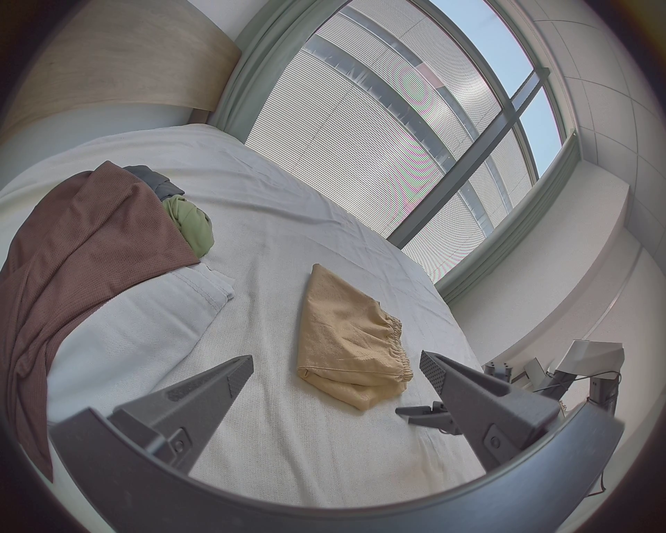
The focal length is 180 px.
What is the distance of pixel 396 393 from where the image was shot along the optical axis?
300mm

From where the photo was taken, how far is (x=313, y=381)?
0.23 meters

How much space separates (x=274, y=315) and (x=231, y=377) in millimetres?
220

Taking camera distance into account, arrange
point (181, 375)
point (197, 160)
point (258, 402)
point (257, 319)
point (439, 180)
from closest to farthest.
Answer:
point (181, 375)
point (258, 402)
point (257, 319)
point (197, 160)
point (439, 180)

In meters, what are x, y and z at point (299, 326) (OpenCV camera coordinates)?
(-0.058, 0.100, 0.297)

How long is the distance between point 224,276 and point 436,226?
1569 millimetres

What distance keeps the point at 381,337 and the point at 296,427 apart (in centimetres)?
23.5

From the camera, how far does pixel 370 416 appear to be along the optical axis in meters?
0.24

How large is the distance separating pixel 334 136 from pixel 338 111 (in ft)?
0.53

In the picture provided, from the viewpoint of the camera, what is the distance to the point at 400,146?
105.9cm

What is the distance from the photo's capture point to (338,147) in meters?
1.03

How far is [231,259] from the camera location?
29.8cm

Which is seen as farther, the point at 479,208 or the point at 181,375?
the point at 479,208

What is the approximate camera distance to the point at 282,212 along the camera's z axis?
1.746 feet

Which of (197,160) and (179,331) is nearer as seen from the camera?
(179,331)

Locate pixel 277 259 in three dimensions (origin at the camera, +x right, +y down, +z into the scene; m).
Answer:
(-0.120, -0.016, 0.379)

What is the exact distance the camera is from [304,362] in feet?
0.74

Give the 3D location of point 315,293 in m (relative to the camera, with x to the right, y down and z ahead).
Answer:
(-0.034, 0.051, 0.346)

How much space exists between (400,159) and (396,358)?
1.28 metres

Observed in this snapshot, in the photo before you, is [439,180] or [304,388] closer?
[304,388]

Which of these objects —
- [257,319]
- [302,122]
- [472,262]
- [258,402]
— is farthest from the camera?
[472,262]

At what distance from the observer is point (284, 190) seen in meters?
0.70

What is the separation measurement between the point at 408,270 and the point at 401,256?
0.644ft
